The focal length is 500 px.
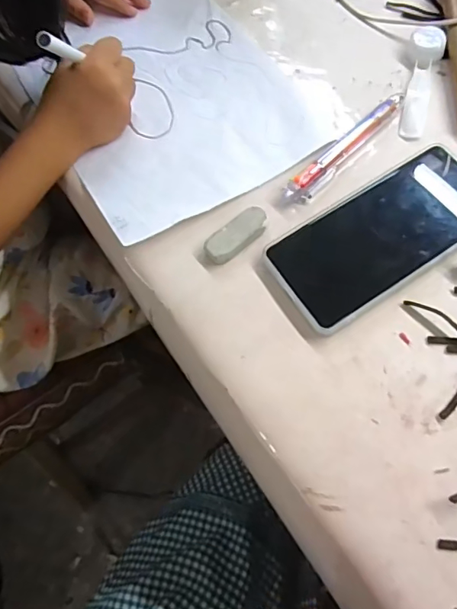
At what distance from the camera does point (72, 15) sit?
0.45 meters

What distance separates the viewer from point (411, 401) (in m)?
0.30

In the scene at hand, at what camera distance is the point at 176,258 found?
1.171 ft

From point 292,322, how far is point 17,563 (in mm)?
847

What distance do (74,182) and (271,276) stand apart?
6.92 inches

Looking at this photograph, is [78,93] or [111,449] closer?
[78,93]

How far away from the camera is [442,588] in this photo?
26.8cm

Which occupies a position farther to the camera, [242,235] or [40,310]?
[40,310]

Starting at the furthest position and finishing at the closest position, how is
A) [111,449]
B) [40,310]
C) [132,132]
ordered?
[111,449] → [40,310] → [132,132]

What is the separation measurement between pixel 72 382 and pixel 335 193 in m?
0.37

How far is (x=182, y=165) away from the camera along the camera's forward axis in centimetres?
38.4

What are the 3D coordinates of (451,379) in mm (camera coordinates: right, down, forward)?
(139, 47, 306)

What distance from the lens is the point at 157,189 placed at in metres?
0.37

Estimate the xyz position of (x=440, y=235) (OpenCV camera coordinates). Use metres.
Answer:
(0.147, -0.047, 0.333)

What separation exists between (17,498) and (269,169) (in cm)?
95.5

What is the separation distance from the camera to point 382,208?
34.7 centimetres

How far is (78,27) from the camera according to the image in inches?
17.81

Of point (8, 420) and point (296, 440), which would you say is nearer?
point (296, 440)

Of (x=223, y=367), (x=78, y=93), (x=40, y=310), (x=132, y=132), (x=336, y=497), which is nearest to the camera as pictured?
(x=336, y=497)

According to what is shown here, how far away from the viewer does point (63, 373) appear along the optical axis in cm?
57.0

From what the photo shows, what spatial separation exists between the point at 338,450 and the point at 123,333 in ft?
1.07

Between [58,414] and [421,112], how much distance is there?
1.577 feet

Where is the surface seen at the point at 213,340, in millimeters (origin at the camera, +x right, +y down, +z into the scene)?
(-10, 23, 335)
